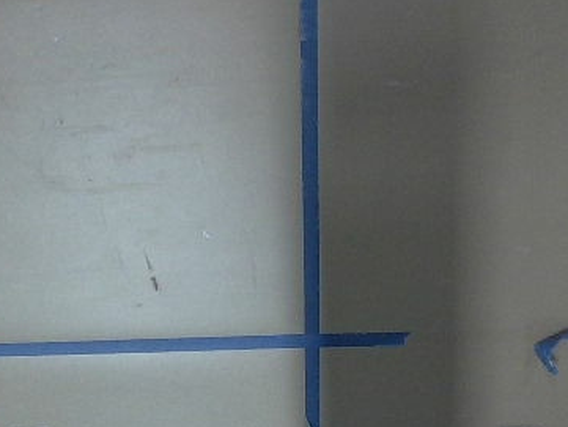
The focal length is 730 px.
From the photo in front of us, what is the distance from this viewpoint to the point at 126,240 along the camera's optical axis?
458 millimetres

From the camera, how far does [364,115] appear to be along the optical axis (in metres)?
0.447

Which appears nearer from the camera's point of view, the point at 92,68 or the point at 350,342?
the point at 92,68

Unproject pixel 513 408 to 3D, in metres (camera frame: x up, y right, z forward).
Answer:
(-0.128, 0.150, 0.487)

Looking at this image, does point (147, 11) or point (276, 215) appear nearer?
point (147, 11)

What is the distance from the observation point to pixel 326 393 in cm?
48.4

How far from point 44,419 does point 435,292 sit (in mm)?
276

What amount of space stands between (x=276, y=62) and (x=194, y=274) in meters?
0.140

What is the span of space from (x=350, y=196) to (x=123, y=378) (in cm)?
19.2

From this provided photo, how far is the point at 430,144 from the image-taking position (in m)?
0.451

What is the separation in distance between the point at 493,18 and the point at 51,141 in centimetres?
26.9

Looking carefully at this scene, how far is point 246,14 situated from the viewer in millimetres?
433

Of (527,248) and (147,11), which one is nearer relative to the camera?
(147,11)

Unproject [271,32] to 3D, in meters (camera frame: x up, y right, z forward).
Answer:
(0.105, -0.008, 0.435)

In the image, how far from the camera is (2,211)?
1.479ft

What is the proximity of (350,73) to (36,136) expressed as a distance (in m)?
0.193

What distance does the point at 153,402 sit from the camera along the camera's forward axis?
1.581 feet

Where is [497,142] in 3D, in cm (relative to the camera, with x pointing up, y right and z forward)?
(4.1, 12.6, 45.2)

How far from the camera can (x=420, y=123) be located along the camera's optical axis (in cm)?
44.9

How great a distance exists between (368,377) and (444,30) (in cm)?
21.9

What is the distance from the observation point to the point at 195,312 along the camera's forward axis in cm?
46.9
